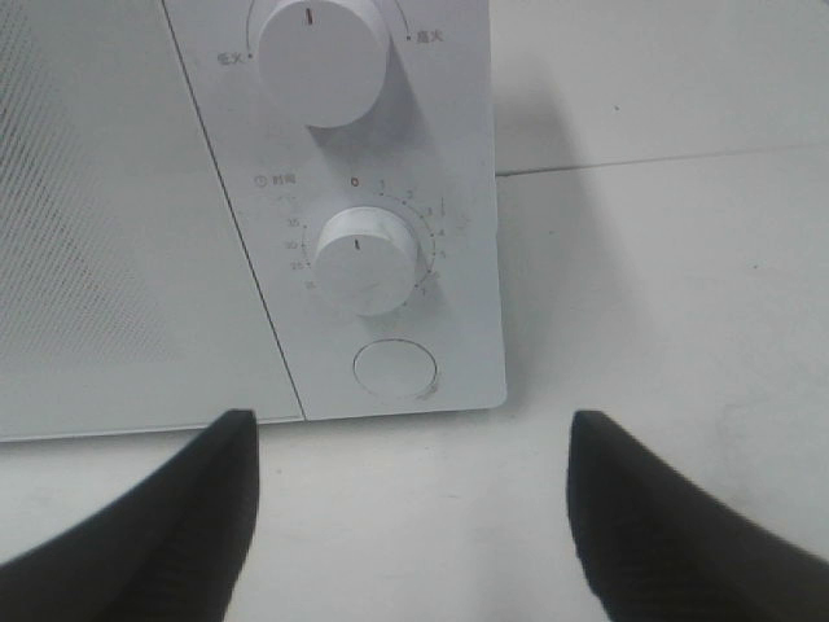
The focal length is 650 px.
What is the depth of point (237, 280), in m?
0.25
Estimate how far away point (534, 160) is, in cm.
51.3
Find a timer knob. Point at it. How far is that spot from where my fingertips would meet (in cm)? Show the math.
Where the fingertips would meet: at (415, 454), depth ≈ 12.0 cm
Timer knob: at (365, 257), depth ≈ 22.0 cm
Ahead = object depth - fingertip depth = 22.0 - 12.0 = 10.0 cm
Right of the fingertips ≈ -1.7 cm
Down from the fingertips ≈ -4.1 cm
Distance = √(ahead² + right² + down²) = √(10.0² + (-1.7)² + (-4.1)²) = 10.9 cm
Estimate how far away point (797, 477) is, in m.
0.26
